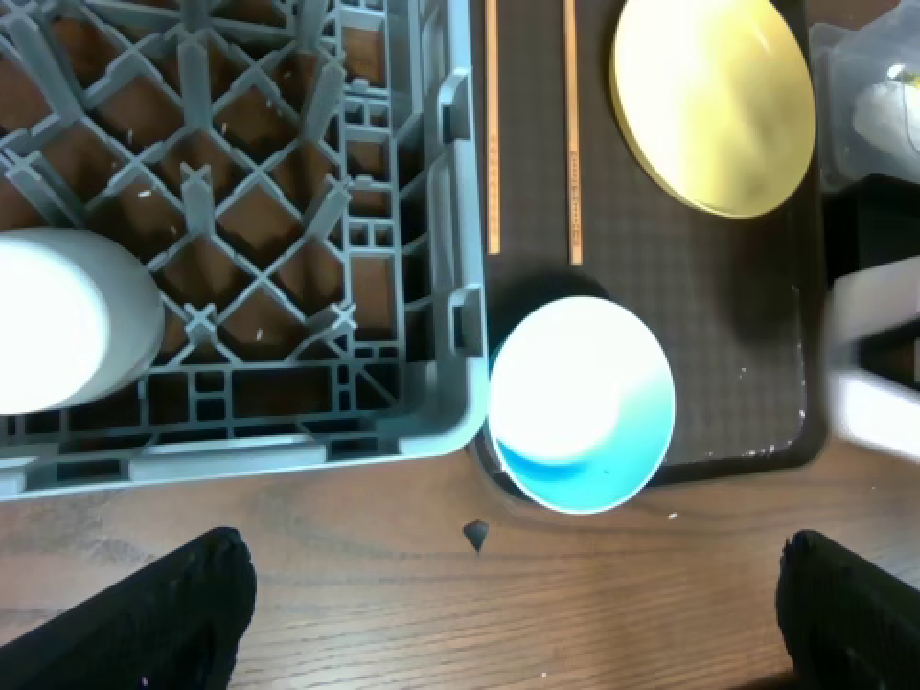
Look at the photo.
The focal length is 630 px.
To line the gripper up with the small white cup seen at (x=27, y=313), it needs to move 15.2 cm to the left.
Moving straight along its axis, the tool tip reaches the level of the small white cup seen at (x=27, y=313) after 11.0 cm.
